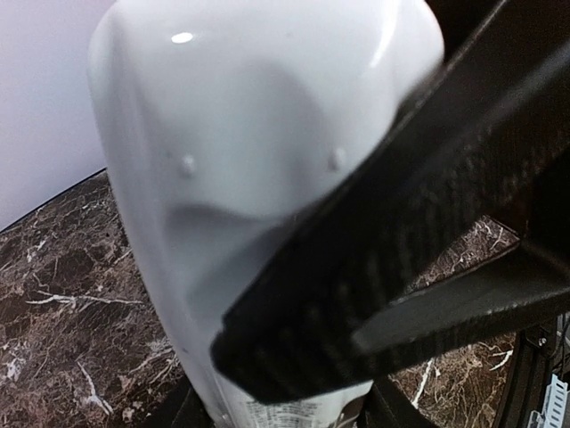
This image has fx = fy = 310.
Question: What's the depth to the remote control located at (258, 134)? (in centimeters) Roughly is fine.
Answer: It's roughly 4 cm from the lens.

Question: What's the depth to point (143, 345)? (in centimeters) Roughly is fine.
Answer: It's roughly 29 cm from the lens.

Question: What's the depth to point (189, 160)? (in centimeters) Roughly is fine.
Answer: It's roughly 4 cm from the lens.

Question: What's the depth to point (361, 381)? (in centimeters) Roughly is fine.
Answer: It's roughly 4 cm from the lens.

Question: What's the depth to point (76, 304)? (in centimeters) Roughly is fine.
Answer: It's roughly 31 cm from the lens.

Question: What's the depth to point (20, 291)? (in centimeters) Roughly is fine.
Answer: It's roughly 30 cm from the lens.

